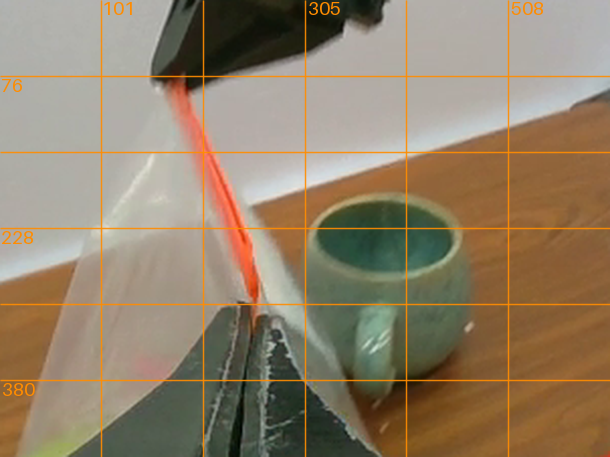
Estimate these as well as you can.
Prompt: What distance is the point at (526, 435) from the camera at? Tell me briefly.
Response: About 0.451 metres.

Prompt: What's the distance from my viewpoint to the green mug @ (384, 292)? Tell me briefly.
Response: About 0.442 metres from the camera.

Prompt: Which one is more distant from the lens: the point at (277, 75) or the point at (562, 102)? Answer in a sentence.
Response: The point at (562, 102) is farther.

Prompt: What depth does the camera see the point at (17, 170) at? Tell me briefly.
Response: Estimated at 0.584 metres.

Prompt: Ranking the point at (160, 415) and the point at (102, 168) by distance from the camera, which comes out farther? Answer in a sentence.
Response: I'd go with the point at (102, 168).

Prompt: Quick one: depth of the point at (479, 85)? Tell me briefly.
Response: Roughly 0.774 metres from the viewpoint.

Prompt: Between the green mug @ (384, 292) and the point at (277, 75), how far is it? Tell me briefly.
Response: Just about 0.279 metres.

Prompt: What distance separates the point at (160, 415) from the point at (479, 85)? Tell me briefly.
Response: About 0.723 metres, straight-line.

